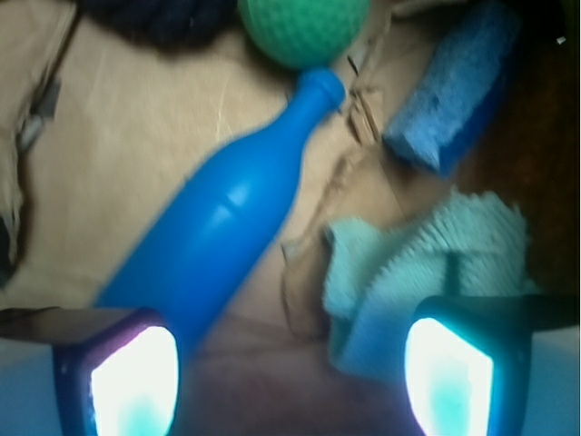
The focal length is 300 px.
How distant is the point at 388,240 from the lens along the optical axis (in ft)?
0.32

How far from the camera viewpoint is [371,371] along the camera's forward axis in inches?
3.43

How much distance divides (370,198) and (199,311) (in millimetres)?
73

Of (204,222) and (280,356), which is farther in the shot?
(280,356)

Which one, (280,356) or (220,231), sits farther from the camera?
(280,356)

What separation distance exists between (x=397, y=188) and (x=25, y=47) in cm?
14.0

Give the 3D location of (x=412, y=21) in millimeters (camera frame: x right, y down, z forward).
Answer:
(52, -77, 108)

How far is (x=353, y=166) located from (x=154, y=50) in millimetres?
82

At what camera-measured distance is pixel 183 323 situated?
79 millimetres

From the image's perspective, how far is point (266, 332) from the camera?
10.8cm

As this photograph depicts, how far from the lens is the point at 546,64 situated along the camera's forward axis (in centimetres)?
10.4

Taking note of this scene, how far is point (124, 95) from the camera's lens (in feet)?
0.32

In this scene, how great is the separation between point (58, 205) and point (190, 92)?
0.06 meters

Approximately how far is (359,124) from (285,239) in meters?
0.05

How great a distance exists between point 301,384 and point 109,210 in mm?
93

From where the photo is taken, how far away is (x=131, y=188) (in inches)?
3.93

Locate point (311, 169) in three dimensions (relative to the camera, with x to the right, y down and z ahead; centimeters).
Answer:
(1.3, -1.9, 11.0)

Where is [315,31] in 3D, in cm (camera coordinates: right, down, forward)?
(1.1, -5.4, 8.3)

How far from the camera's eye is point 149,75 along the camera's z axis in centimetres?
10.0

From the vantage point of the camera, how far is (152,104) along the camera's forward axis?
0.331ft
